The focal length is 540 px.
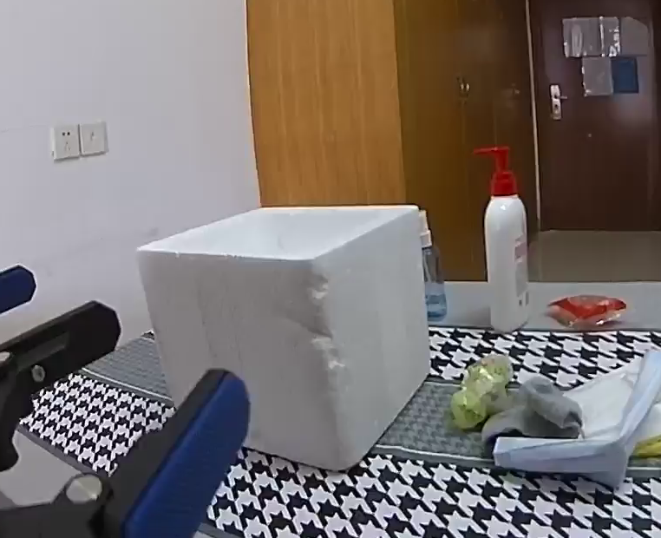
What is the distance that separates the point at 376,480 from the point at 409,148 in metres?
1.449

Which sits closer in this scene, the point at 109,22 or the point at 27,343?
the point at 27,343

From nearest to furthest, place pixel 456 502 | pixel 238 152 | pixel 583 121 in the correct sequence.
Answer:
pixel 456 502, pixel 238 152, pixel 583 121

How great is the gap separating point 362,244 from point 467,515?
0.639ft

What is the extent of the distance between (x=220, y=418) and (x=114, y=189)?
1452 mm

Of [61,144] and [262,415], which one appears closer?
[262,415]

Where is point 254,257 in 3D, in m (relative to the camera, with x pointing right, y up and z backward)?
(-0.050, 0.007, -0.345)

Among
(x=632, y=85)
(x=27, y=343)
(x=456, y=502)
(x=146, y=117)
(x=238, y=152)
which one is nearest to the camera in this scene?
(x=27, y=343)

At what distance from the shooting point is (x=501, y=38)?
2.788m

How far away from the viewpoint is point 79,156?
4.245ft

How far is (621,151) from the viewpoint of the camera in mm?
3434

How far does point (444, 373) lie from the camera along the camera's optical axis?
492 millimetres

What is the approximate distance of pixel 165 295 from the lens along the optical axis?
40.2 cm

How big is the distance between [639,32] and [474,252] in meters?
2.347

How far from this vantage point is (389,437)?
1.326 ft

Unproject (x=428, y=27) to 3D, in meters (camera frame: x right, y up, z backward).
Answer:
(0.326, 0.878, -1.774)

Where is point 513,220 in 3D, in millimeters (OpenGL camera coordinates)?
(190, 49, -527)

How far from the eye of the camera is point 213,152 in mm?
1745

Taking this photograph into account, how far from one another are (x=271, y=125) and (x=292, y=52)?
271 millimetres

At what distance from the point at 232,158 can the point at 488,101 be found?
145.0 centimetres

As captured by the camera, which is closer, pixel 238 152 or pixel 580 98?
pixel 238 152

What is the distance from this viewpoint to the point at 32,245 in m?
1.193

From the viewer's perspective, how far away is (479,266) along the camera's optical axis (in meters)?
2.473
